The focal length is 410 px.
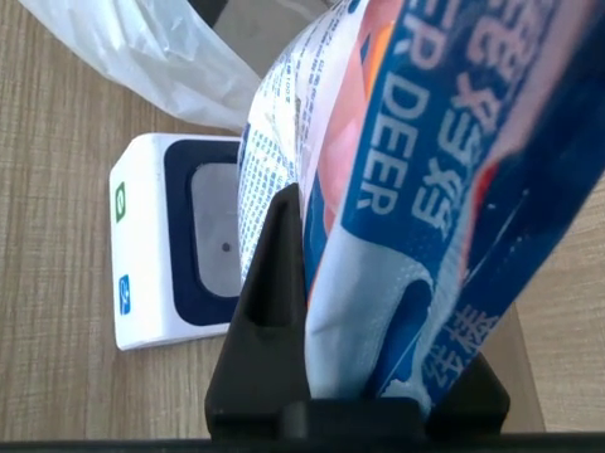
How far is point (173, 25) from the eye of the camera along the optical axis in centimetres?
18.3

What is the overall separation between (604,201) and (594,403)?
13.9 centimetres

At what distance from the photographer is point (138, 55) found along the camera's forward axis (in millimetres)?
195

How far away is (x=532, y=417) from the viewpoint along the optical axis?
31.9cm

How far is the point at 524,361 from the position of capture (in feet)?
1.07

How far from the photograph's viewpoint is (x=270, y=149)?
0.13m

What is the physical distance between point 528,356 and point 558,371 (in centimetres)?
2.3

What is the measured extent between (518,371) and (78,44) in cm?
37.4

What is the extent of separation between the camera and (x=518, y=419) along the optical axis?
1.050ft

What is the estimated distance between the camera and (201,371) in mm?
198

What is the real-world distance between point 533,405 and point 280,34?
33.9 cm

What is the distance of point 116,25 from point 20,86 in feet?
0.18

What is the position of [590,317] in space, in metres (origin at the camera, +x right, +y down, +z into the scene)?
(0.200, 0.064, 0.290)

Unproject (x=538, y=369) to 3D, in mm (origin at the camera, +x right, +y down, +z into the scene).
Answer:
(180, 109, 318)

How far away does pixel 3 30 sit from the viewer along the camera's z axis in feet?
0.63

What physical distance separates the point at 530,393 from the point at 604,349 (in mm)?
68

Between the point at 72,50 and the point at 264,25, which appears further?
the point at 264,25

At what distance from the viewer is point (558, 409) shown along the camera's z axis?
0.30 metres

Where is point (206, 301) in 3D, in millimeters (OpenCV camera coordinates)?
(-45, 35, 192)

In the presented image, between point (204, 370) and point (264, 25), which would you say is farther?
point (264, 25)
